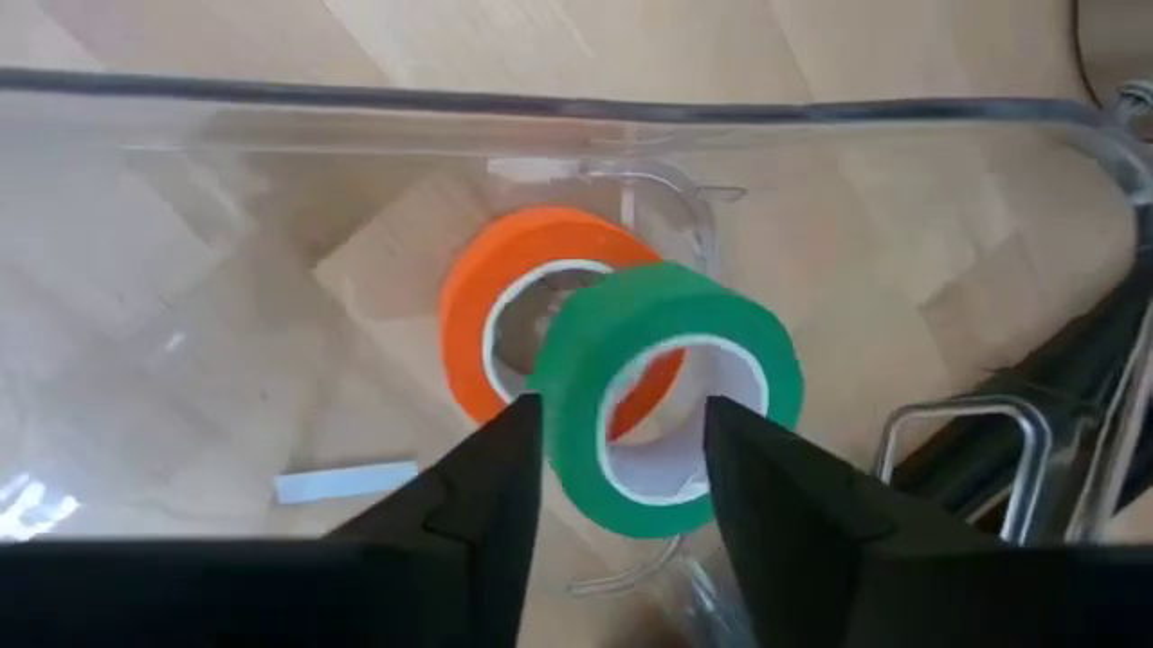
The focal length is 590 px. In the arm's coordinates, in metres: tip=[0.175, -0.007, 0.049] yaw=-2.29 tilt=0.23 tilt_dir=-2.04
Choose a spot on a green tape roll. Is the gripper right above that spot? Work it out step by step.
Green tape roll: at (658, 308)
Going straight down, the gripper lands at: (559, 319)
Error right in the picture ≈ 0.007 m
Error up in the picture ≈ 0.021 m
Picture right, in the arm's axes = (cos(yaw), sin(yaw)) = (cos(-2.29), sin(-2.29)) = (-0.659, -0.752)
Picture up, in the arm's axes = (-sin(yaw), cos(yaw)) = (0.752, -0.659)
Move = error right · picture right + error up · picture up = 0.007 · (-0.659, -0.752) + 0.021 · (0.752, -0.659) = (0.011, -0.019) m
New position = tip + move = (0.175, -0.007) + (0.011, -0.019) = (0.186, -0.026) m
Distance to move = √(0.011² + (-0.019)²) = 0.022 m
Lined up (within 0.02 m)? 0.022 ≥ 0.02, so no
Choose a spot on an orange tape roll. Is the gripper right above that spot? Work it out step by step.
Orange tape roll: at (543, 242)
Going straight down, the gripper lands at: (559, 319)
Error right in the picture ≈ -0.009 m
Error up in the picture ≈ 0.028 m
Picture right, in the arm's axes = (cos(yaw), sin(yaw)) = (cos(-2.29), sin(-2.29)) = (-0.659, -0.752)
Picture up, in the arm's axes = (-sin(yaw), cos(yaw)) = (0.752, -0.659)
Move = error right · picture right + error up · picture up = -0.009 · (-0.659, -0.752) + 0.028 · (0.752, -0.659) = (0.027, -0.012) m
New position = tip + move = (0.175, -0.007) + (0.027, -0.012) = (0.202, -0.019) m
Distance to move = √(0.027² + (-0.012)²) = 0.030 m
Lined up (within 0.02 m)? 0.030 ≥ 0.02, so no
